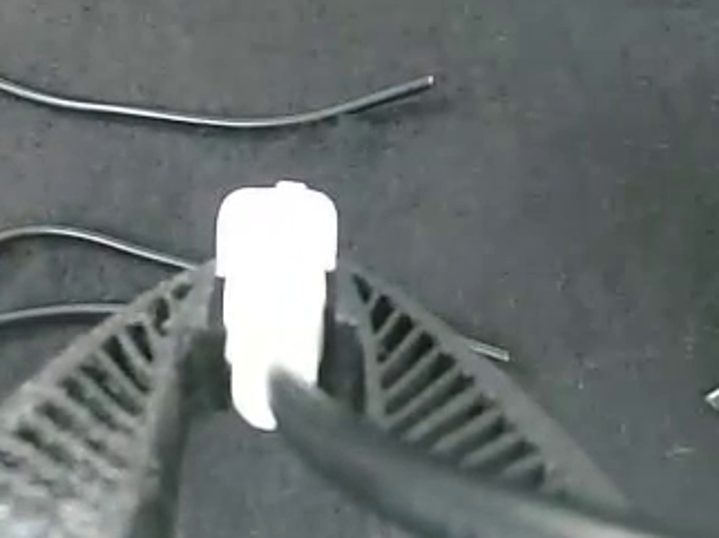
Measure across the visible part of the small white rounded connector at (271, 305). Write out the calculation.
Physical size ≈ 1.3 cm
Endpoints: (222, 305), (327, 305)
Apparent size = 327 - 222 = 105 px
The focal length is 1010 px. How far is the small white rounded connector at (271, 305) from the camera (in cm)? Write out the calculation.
Distance from the camera = focal length × physical size / apparent size = 1010 × 1.3 / 105 = 12.5 cm
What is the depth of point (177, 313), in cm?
11.8
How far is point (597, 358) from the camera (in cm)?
22.1
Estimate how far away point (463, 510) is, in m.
0.08
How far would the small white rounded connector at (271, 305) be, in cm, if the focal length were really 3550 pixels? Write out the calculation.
Distance from the camera = focal length × physical size / apparent size = 3550 × 1.3 / 105 = 44.0 cm
